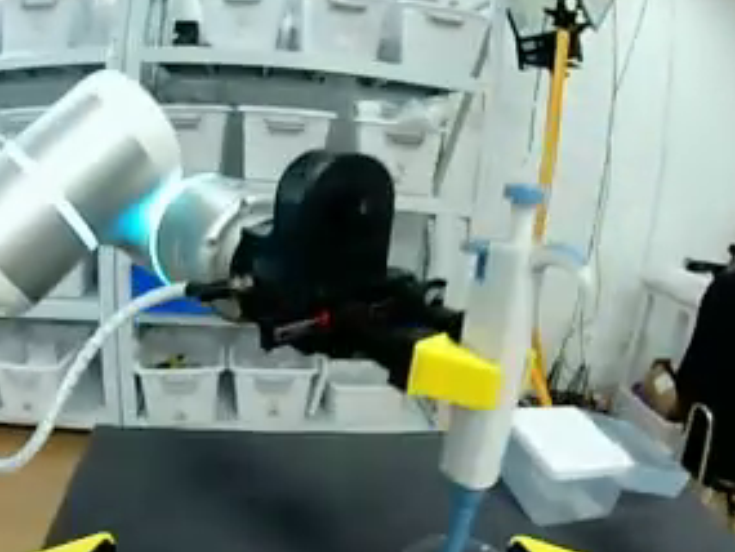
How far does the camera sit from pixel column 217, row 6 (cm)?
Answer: Roughly 156.8cm.
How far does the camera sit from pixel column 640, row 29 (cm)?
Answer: Roughly 231.8cm.
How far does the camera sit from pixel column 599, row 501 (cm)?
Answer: Roughly 47.9cm.
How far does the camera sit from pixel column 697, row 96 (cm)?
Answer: Roughly 246.4cm.
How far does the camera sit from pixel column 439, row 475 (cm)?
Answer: Roughly 54.0cm.
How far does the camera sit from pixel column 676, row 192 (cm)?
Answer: Roughly 254.9cm.
